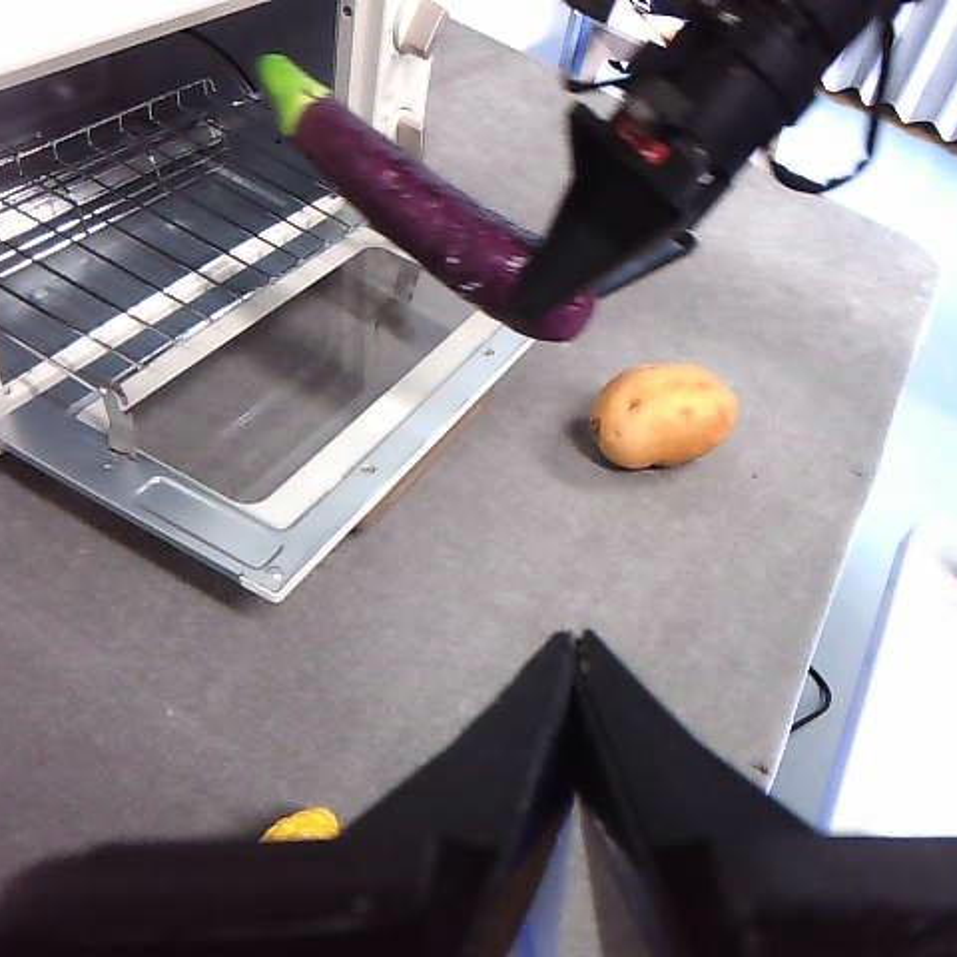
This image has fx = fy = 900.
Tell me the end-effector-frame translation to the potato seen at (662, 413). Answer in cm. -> Right: 5.1 cm / down: 7.7 cm / forward: 40.3 cm.
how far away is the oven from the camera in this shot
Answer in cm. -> 48.5 cm.
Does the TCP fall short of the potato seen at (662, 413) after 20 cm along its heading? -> Yes.
